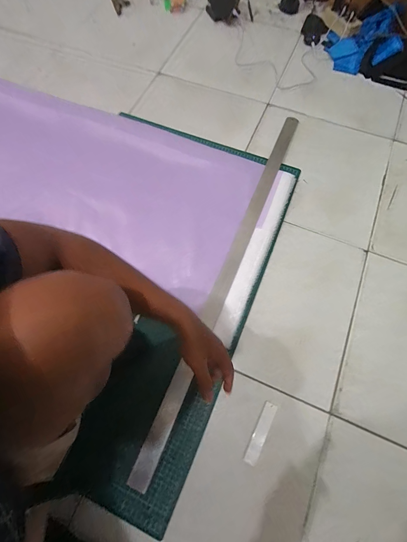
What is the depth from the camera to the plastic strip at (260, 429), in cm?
49.9
